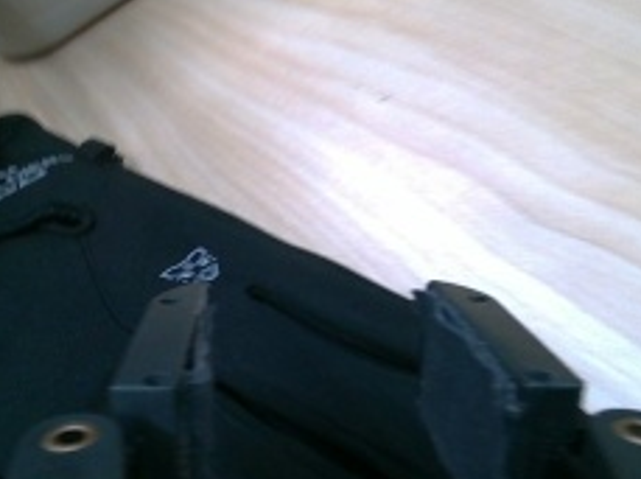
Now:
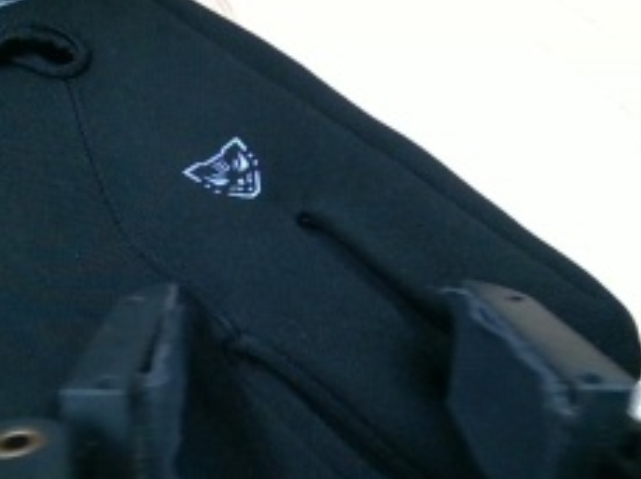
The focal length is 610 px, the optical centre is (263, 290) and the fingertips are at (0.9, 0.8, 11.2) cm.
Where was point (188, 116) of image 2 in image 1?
[164, 240]
